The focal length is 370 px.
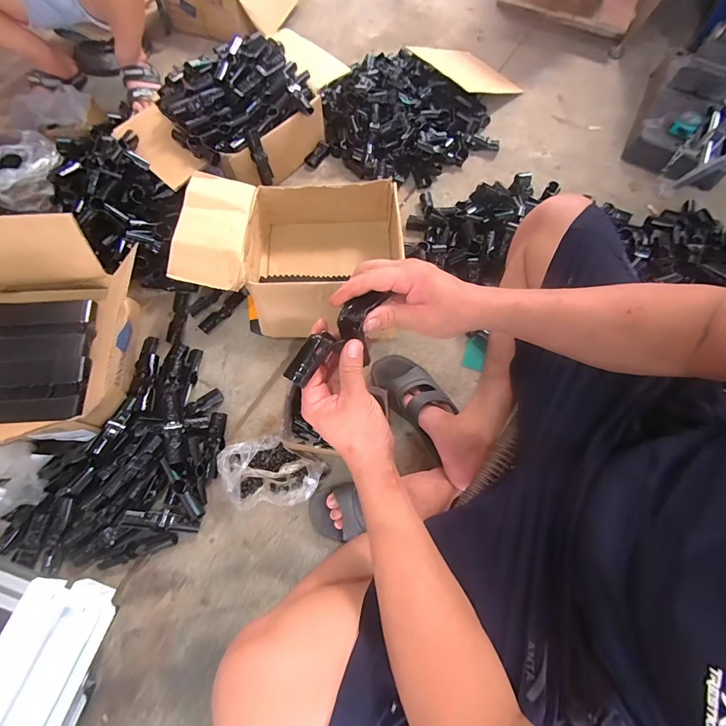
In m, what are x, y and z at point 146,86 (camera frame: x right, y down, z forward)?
(-0.669, -0.855, 1.135)

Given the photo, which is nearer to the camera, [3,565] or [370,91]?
[3,565]

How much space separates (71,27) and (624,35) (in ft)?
5.877

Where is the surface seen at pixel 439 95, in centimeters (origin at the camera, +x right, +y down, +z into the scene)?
(22.3, -77.4, 106.1)

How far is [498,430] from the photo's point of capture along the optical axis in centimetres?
61.0

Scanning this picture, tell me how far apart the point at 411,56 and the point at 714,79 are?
865 mm

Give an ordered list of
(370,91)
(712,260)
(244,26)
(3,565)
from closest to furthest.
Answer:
(3,565), (712,260), (370,91), (244,26)

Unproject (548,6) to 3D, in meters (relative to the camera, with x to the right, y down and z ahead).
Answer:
(0.622, -1.197, 1.233)

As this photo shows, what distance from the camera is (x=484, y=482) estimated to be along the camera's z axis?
0.557 meters

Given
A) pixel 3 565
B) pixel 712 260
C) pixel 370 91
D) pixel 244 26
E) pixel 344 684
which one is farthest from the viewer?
pixel 244 26

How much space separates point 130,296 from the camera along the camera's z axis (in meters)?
0.883

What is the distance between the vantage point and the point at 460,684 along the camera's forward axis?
27.7 cm

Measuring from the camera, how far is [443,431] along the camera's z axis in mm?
659

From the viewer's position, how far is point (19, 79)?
120.4 centimetres

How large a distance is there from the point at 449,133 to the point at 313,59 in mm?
436

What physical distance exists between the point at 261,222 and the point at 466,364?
0.611m

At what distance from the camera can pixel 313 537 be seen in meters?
0.711

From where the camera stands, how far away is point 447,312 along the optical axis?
1.172ft

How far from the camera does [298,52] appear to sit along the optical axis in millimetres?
1037

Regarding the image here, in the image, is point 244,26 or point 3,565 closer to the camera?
point 3,565

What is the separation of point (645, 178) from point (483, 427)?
95.0cm

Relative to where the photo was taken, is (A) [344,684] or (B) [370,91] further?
(B) [370,91]

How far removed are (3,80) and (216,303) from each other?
121.7cm
